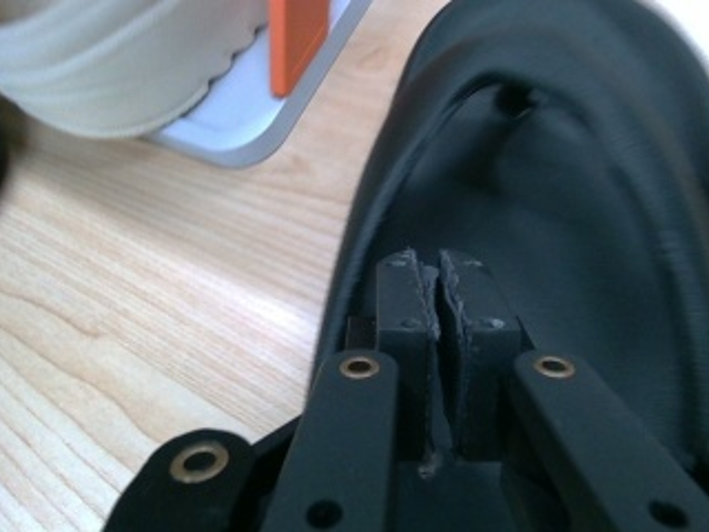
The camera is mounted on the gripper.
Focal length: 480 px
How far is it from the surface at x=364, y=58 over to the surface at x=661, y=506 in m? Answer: 0.201
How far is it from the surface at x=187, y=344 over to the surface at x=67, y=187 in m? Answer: 0.102
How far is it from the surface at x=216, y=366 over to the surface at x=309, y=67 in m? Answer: 0.123
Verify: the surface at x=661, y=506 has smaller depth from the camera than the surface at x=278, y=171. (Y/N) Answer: Y.
